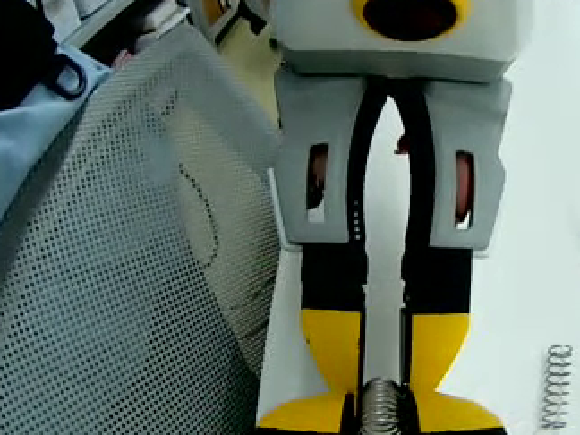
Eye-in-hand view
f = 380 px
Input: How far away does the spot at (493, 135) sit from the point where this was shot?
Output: Approx. 0.11 m
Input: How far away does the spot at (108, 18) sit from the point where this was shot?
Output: Approx. 1.34 m
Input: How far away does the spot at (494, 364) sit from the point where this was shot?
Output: Approx. 0.19 m
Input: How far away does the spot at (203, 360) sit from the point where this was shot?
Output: Approx. 0.26 m
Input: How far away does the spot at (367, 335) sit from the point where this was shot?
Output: Approx. 0.23 m
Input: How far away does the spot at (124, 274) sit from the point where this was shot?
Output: Approx. 0.23 m
